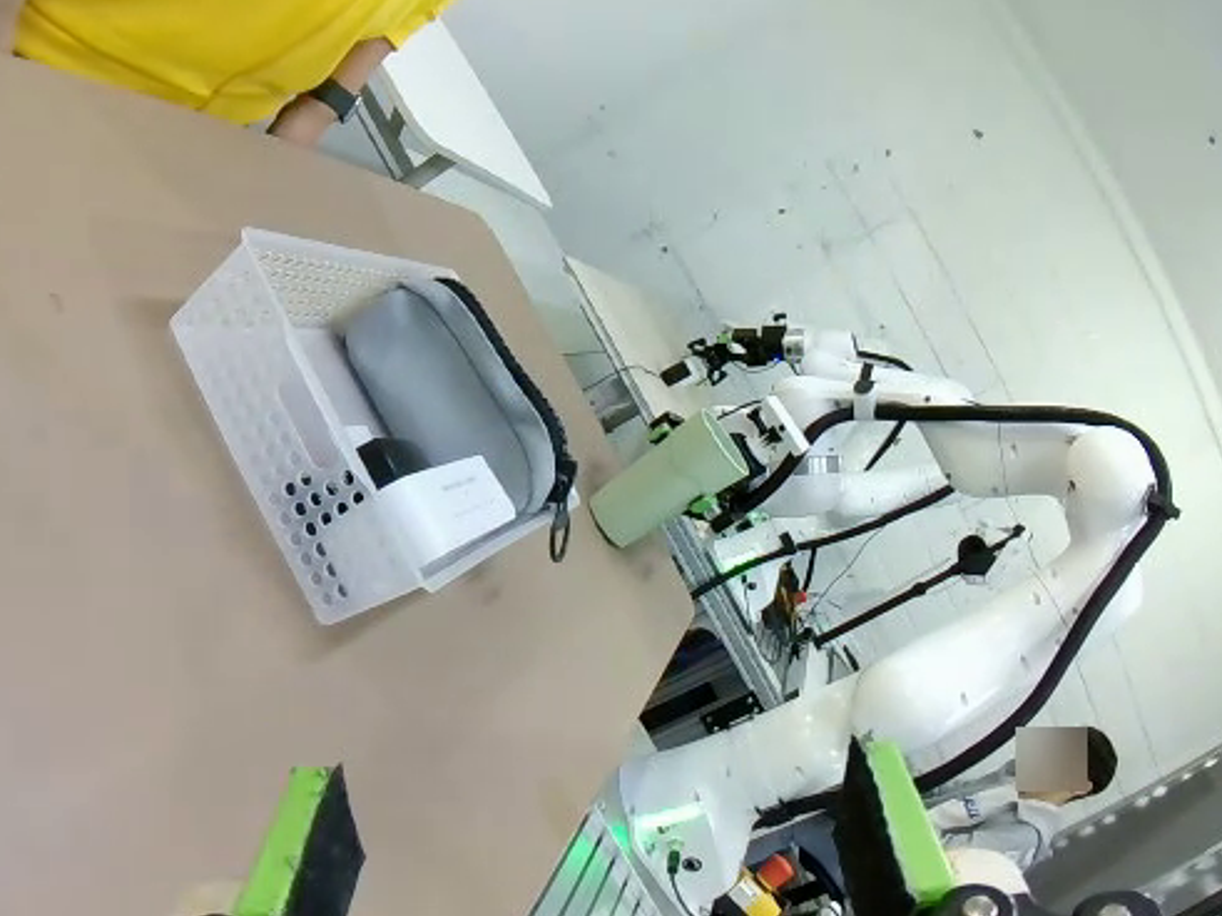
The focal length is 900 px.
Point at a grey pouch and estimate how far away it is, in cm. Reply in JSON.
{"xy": [436, 369], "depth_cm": 62.4}
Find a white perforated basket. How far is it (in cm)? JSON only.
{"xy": [255, 332], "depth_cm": 44.5}
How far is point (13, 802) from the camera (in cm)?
26.7
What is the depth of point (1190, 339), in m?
2.740
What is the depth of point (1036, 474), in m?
0.956
